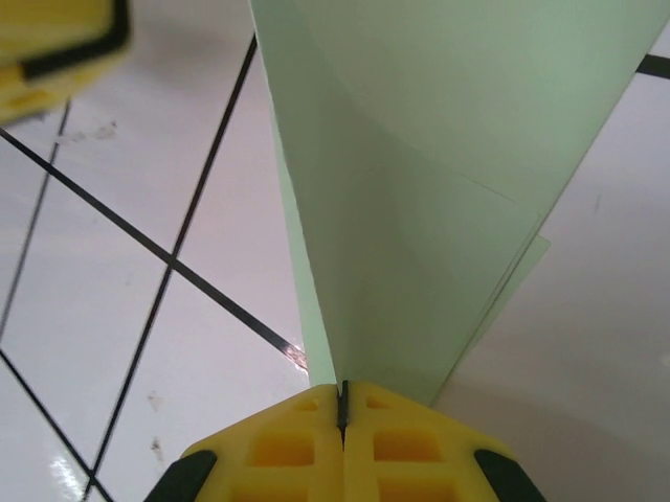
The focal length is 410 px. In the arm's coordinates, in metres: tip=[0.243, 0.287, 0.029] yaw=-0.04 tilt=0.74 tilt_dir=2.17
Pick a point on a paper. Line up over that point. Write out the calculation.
Paper: at (440, 188)
Spot straight below the gripper: (378, 390)
Offset right in the picture ~ 0.020 m
Offset up in the picture ~ 0.052 m
Picture right, in the arm's axes = (cos(yaw), sin(yaw)) = (cos(-0.04), sin(-0.04)) = (0.999, -0.040)
Picture up, in the arm's axes = (-sin(yaw), cos(yaw)) = (0.040, 0.999)
Move = offset right * picture right + offset up * picture up = 0.020 * (0.999, -0.040) + 0.052 * (0.040, 0.999) = (0.022, 0.051) m
Target = tip + move = (0.243, 0.287) + (0.022, 0.051) = (0.265, 0.338) m
Distance to move = sqrt(0.022**2 + 0.051**2) = 0.056 m
Already lined up (within 0.02 m)? 0.056 >= 0.02, so no
